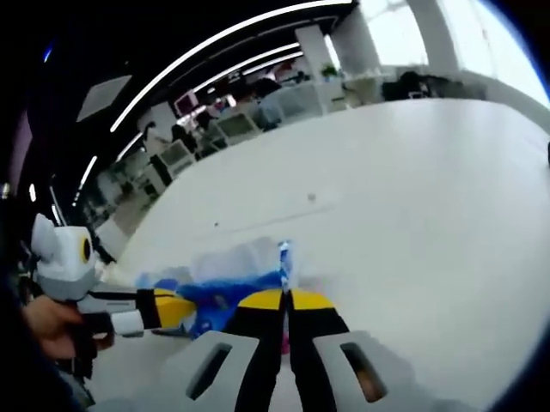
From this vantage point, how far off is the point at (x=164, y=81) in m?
3.28

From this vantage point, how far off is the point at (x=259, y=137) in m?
0.78

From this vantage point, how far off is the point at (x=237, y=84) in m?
2.46

